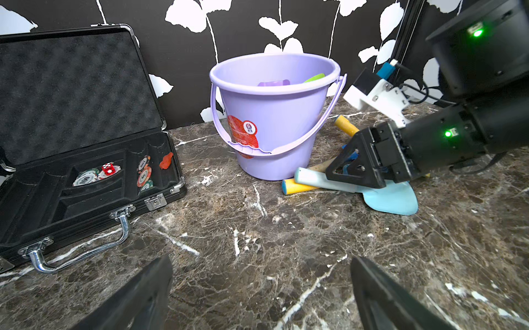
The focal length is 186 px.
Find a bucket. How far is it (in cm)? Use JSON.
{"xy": [274, 122], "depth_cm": 26.7}
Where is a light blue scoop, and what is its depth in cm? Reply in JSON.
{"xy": [392, 197], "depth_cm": 30.8}
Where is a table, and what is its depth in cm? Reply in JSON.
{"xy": [258, 223], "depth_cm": 29.2}
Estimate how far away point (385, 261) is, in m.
0.241
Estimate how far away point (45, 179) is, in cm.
36.0
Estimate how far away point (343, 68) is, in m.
0.674
